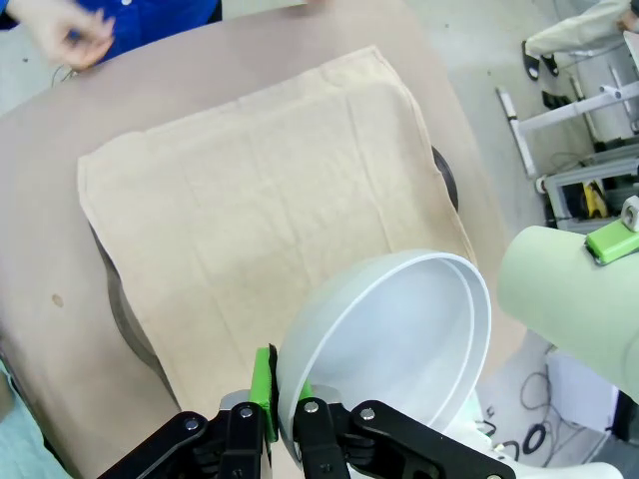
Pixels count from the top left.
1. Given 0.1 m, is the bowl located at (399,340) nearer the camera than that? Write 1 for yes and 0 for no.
0
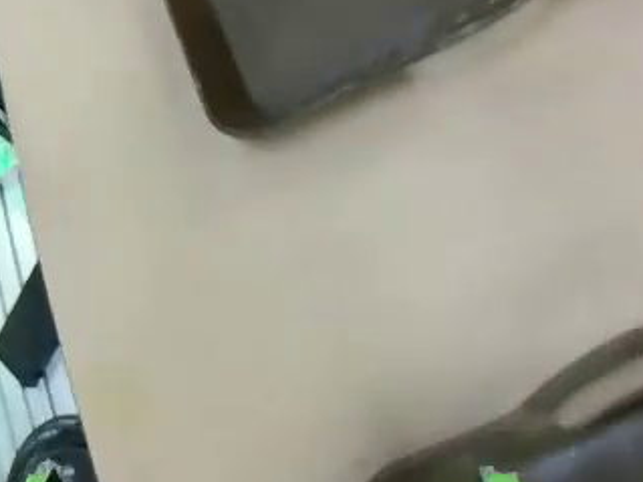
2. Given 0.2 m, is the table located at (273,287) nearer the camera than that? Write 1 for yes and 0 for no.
0
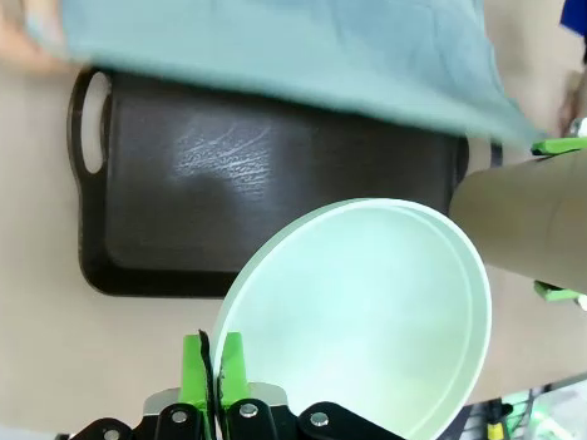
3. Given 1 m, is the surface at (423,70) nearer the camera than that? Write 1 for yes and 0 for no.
1
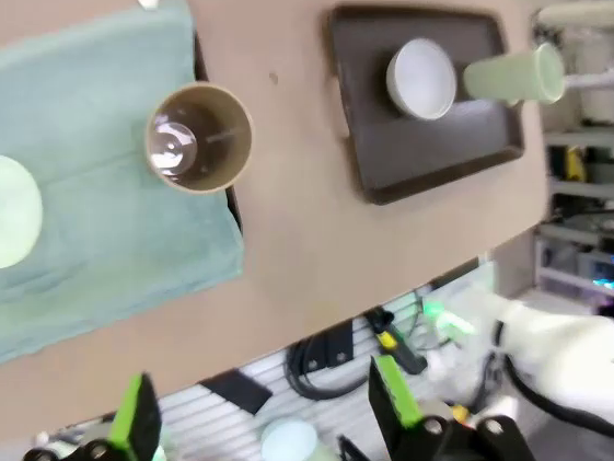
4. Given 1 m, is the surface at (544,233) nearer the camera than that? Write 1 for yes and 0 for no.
0
